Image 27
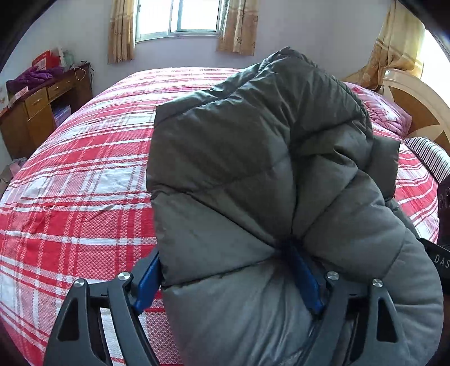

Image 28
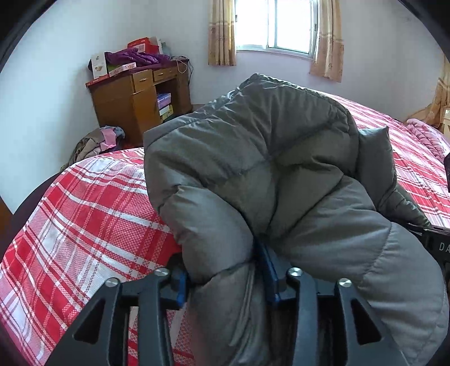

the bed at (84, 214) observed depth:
6.7 inches
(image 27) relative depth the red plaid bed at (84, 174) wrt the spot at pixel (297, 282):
3.5 inches
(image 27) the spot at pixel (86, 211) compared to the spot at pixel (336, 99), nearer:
the spot at pixel (336, 99)
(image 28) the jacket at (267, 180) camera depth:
4.6 inches
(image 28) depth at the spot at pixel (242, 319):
2.8 inches
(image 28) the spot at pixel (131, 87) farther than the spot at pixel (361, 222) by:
34.9 inches
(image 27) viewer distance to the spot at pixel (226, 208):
3.7 inches
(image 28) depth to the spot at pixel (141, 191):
7.5 inches
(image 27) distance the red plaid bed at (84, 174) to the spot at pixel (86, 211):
2.6 inches
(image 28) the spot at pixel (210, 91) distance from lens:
76.2 inches
